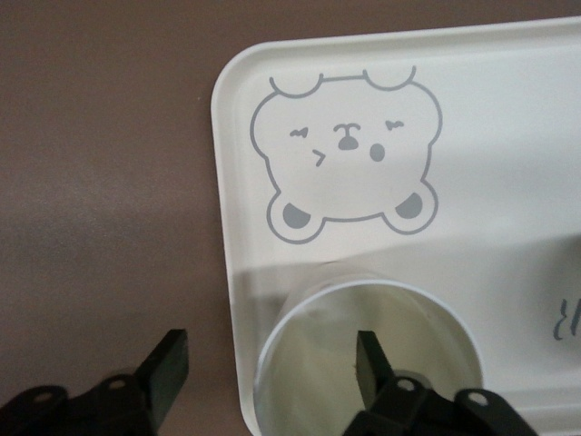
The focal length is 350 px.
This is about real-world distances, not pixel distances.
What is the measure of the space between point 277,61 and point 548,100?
14.8 centimetres

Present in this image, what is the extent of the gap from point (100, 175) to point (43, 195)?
0.113 feet

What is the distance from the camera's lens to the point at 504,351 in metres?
0.199

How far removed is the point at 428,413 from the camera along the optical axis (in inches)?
4.05

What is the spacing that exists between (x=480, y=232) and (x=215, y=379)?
17.2cm

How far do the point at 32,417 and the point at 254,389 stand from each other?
0.062 meters

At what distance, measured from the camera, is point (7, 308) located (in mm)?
200

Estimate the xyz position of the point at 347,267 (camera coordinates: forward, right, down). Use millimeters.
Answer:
(191, 29, 25)

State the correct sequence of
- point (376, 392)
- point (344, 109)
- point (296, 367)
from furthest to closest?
point (344, 109), point (296, 367), point (376, 392)

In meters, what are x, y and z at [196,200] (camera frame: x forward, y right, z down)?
(0.195, -0.054, -0.012)

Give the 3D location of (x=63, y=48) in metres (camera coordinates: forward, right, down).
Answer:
(0.189, -0.125, -0.094)

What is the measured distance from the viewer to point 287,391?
15.1 centimetres

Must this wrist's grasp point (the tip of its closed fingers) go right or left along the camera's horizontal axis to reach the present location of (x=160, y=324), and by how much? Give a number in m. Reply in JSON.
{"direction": "left", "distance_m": 0.066}

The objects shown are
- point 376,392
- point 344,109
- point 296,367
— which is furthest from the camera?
point 344,109

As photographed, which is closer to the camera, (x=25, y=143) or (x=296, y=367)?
(x=296, y=367)

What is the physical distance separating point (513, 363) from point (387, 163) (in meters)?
0.136

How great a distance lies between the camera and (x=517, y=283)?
0.645 feet

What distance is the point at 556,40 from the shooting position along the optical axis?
185 mm

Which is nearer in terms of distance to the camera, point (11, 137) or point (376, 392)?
point (376, 392)

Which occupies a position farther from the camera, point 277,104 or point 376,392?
point 277,104

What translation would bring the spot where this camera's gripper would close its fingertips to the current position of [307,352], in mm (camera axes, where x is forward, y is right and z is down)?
(18, 18, 6)

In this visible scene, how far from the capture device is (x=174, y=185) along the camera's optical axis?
19.4 centimetres

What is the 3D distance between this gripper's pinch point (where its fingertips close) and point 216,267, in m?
0.060

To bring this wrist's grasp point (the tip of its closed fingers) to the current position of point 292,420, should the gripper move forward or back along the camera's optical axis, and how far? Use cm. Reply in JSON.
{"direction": "back", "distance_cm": 2.4}

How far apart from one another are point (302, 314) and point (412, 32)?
15.9cm

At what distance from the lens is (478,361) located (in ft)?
0.450

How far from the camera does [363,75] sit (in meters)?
0.188
